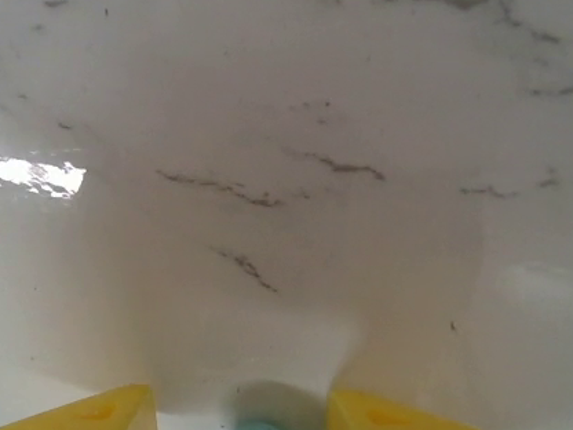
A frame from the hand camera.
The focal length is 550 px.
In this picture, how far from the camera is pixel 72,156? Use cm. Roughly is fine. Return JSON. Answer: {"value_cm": 7}
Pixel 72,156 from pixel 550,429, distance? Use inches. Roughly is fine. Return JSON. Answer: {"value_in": 3}
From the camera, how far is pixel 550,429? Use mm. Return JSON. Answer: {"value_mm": 94}
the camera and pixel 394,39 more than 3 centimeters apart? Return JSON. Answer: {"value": true}
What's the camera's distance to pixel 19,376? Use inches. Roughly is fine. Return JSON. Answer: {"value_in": 4}
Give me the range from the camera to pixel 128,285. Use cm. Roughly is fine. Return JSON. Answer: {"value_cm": 8}
